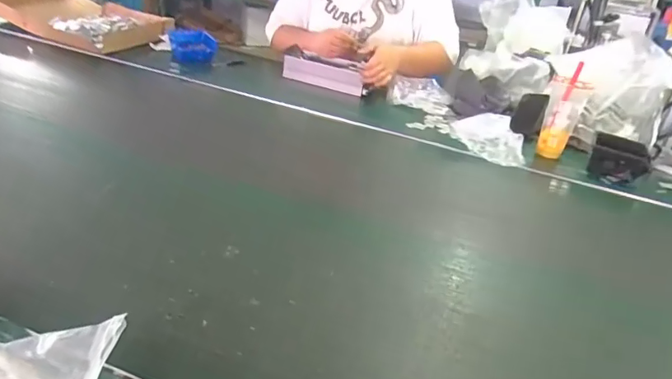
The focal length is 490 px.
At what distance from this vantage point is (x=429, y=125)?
1.224 meters

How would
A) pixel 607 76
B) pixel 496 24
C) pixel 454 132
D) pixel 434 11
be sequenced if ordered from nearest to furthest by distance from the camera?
pixel 454 132
pixel 607 76
pixel 434 11
pixel 496 24

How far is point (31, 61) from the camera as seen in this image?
150.4 cm

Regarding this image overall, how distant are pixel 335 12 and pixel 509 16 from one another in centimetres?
56.7

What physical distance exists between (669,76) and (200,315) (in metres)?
1.222

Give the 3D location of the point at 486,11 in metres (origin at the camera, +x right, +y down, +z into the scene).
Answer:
(0.505, -0.596, 1.646)

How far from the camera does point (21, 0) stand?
1622 millimetres

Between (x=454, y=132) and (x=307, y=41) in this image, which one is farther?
(x=307, y=41)

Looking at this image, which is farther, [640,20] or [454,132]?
[640,20]

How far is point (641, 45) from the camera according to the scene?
1.188m

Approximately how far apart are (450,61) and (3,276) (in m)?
1.178

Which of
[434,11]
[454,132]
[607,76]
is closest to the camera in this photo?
[454,132]

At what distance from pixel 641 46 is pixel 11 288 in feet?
4.679

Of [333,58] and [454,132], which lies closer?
[454,132]

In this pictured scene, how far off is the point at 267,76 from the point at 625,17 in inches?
42.06

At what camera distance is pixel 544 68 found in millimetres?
1284

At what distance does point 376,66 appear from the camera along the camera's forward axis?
127.3 cm

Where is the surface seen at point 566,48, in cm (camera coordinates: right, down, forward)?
(71.6, -43.9, 152.3)

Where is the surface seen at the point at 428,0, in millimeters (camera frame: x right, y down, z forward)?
(264, -539, 1396)

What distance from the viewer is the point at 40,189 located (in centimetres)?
86.4

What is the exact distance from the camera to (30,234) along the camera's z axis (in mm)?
835

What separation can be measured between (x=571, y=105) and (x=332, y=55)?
63.5cm

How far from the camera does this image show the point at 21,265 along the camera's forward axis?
0.818m
